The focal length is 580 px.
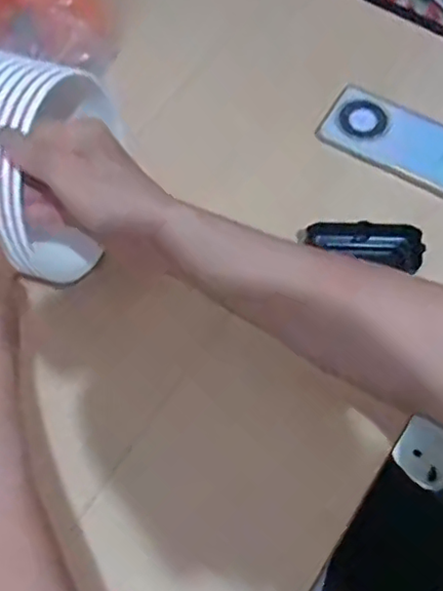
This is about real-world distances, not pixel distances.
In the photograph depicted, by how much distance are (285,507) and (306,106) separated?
619 mm

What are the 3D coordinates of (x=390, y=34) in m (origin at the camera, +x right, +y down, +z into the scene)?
(0.208, -0.302, 0.762)

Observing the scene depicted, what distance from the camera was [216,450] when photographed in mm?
547

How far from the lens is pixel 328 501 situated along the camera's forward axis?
51.7cm

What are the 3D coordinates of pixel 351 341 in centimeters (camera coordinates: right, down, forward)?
(8.4, 3.2, 36.7)

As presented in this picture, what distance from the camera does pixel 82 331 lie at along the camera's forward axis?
1.815ft

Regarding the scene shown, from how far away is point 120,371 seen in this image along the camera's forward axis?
0.56m

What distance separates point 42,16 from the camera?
63.5cm

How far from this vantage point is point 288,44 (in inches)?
35.10

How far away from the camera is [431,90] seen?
771mm

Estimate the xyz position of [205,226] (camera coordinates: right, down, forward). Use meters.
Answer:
(-0.008, -0.040, 0.394)

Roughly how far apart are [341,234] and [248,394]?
0.18 metres

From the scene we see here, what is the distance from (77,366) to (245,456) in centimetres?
17.9

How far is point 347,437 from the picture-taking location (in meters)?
0.53

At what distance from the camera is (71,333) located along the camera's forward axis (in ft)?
1.81
